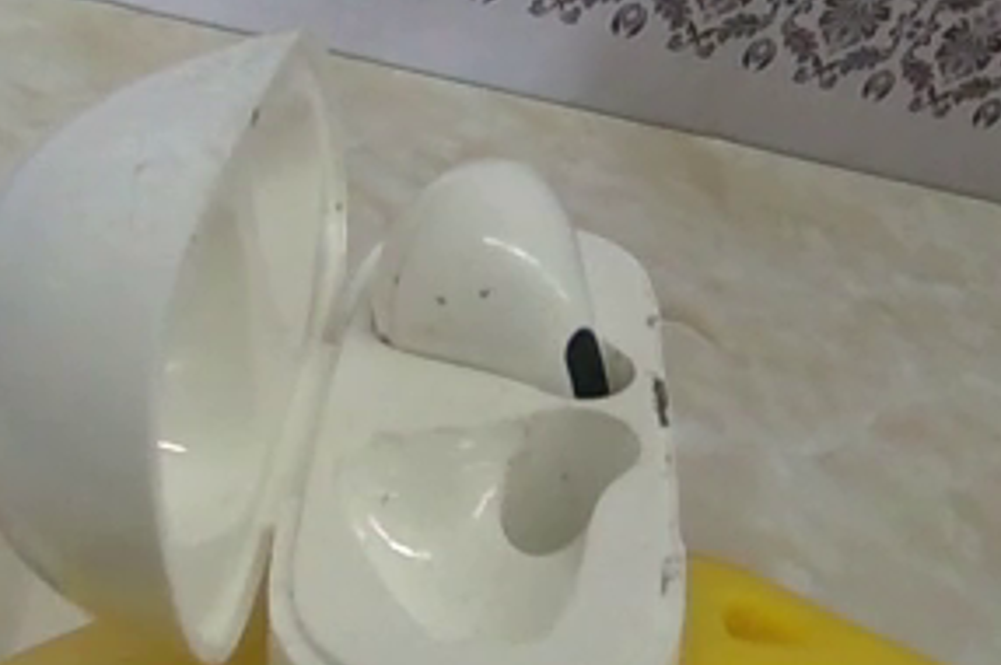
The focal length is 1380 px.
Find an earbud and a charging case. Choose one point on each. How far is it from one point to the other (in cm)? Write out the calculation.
Earbud: at (477, 278), depth ≈ 8.1 cm
Charging case: at (120, 463), depth ≈ 5.9 cm
Offset across the image ≈ 1.7 cm
Depth offset = 8.1 - 5.9 = 2.2 cm
Distance = sqrt(offset across the image^2 + depth offset^2) = sqrt(1.7^2 + 2.2^2) = 2.8 cm
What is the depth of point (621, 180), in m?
0.51
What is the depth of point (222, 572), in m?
0.07
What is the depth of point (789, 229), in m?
0.53
